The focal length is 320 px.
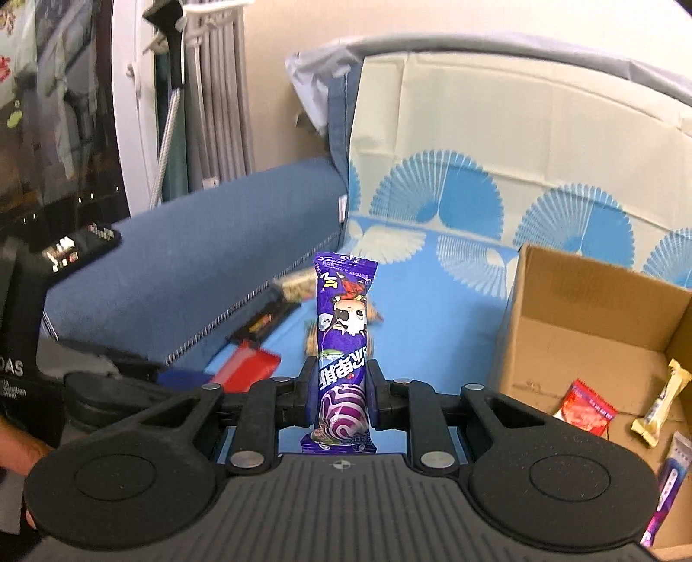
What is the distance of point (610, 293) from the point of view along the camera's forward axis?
301 mm

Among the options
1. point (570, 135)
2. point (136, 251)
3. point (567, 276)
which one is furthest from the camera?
point (570, 135)

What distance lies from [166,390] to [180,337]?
190 millimetres

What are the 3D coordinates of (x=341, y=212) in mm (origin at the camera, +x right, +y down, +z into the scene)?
(-4, -156, 645)

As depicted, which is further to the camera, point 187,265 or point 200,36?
point 200,36

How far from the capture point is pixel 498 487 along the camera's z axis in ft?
0.15

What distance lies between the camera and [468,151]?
551 millimetres

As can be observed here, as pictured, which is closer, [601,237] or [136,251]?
[136,251]

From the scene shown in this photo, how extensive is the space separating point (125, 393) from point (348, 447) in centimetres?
11.8

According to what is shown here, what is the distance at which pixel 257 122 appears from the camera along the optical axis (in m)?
0.95

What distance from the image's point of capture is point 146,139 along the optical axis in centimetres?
86.0

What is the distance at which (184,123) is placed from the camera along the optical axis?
713 millimetres

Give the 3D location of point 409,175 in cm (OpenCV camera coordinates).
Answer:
(13.4, -23.1, 61.5)

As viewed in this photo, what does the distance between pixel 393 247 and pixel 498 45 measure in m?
0.50

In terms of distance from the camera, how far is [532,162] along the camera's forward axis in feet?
1.64

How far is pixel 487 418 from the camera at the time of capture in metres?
0.07

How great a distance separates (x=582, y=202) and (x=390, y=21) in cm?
63.9

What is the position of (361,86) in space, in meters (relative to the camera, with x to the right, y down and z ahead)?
(0.039, -0.438, 0.596)

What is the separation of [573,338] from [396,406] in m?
0.37

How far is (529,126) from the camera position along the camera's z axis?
1.579ft

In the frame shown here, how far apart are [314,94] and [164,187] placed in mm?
483

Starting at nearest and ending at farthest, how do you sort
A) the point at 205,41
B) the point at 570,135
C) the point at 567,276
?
the point at 567,276 < the point at 570,135 < the point at 205,41

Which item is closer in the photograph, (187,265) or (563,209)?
(187,265)
